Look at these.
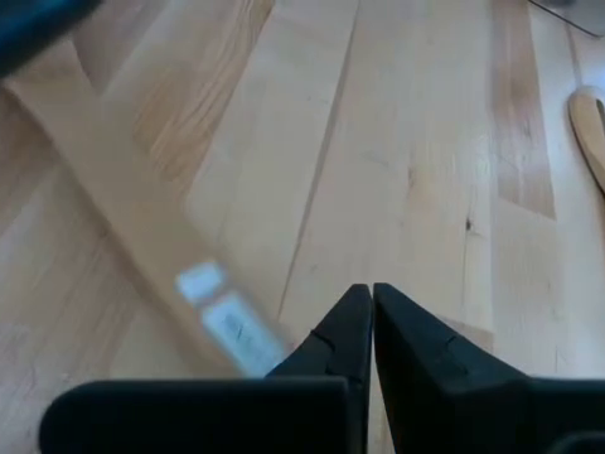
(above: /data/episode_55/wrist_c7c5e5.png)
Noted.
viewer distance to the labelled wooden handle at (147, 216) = 14 cm.
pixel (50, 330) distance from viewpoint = 12 cm.
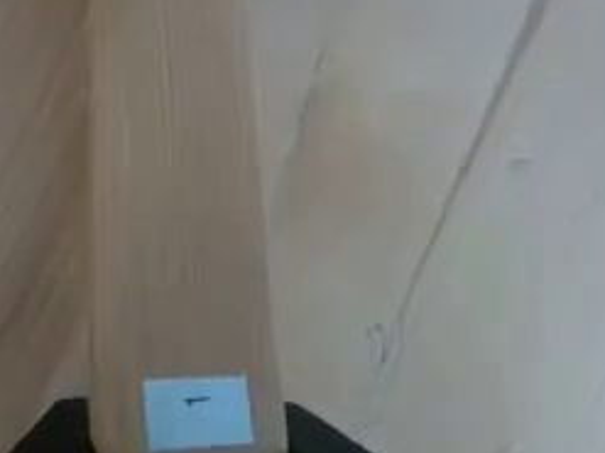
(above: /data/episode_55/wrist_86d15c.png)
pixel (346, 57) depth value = 12 cm.
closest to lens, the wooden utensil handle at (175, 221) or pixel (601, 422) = The wooden utensil handle at (175, 221).
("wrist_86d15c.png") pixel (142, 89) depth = 10 cm.
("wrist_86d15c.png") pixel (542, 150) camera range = 13 cm.
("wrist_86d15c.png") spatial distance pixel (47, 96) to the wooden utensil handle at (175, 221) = 3 cm.
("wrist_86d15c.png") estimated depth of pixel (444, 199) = 13 cm.
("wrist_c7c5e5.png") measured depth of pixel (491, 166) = 21 cm.
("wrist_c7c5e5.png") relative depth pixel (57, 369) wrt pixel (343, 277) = -4 cm.
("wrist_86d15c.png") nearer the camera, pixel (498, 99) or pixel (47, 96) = Pixel (47, 96).
